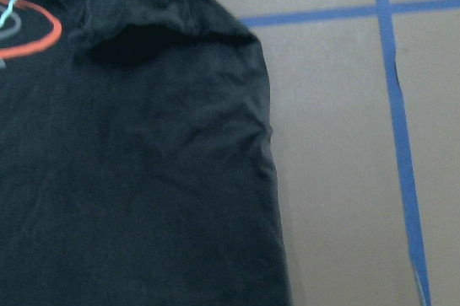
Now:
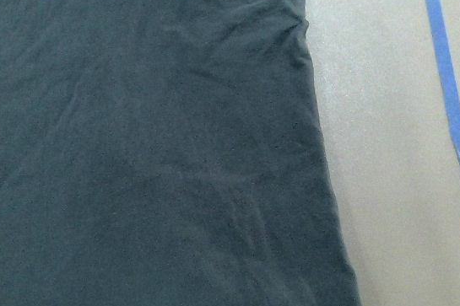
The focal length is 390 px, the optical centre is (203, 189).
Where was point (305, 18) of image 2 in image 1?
[269, 123]
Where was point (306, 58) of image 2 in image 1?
[270, 168]
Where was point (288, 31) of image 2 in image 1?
[252, 138]
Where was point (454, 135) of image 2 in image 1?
[411, 253]
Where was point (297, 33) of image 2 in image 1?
[261, 141]
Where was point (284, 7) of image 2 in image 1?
[247, 111]
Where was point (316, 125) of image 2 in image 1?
[279, 241]
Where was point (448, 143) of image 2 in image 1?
[405, 262]
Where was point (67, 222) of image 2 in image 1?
out of view
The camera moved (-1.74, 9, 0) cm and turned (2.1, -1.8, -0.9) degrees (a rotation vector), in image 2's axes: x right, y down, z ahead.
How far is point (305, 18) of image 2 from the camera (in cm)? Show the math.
Match in image 1: (269, 123)
Lens distortion: small
Corrected for the turn = (269, 123) rotated by (-2.1, 1.8, 0.9) degrees = (282, 138)
Parallax in y = 138 - 18 = 120 px
Pixels from centre = 138 - 189 = -51 px
Depth = (focal length * move down - pixels from centre * move ahead) / parallax = (390 * 9 - (-51) * 0) / 120 = (3510 - 0) / 120 = 3510 / 120 = 29.2 cm
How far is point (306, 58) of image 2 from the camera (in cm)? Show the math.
Match in image 1: (270, 168)
Lens distortion: small
Corrected for the turn = (270, 168) rotated by (-2.1, 1.8, 0.9) degrees = (283, 183)
Parallax in y = 183 - 58 = 125 px
Pixels from centre = 183 - 189 = -6 px
Depth = (focal length * move down - pixels from centre * move ahead) / parallax = (390 * 9 - (-6) * 0) / 125 = (3510 - 0) / 125 = 3510 / 125 = 28.1 cm
